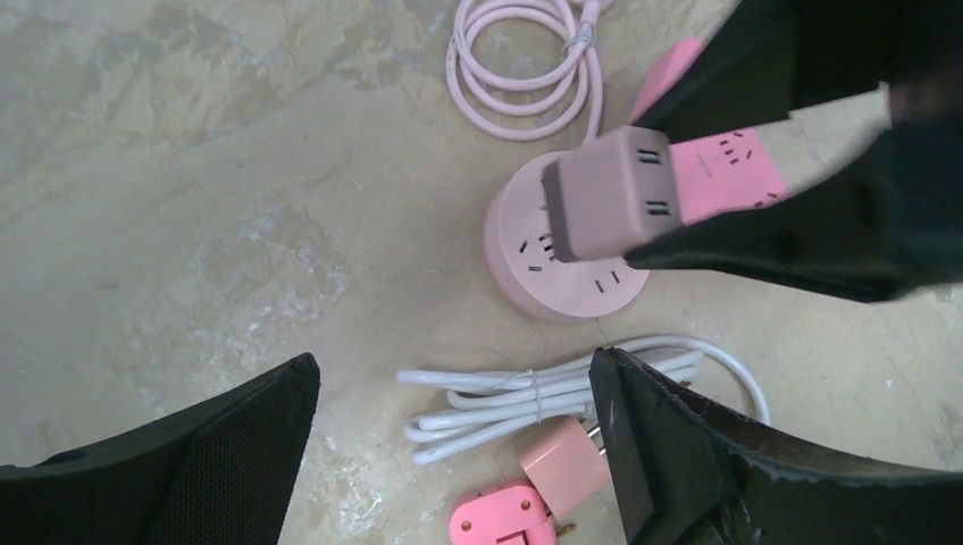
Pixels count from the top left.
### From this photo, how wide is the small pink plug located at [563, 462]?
Approx. 4.1 cm

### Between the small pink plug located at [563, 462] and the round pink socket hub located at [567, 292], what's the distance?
Approx. 9.7 cm

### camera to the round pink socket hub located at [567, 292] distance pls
Approx. 27.4 cm

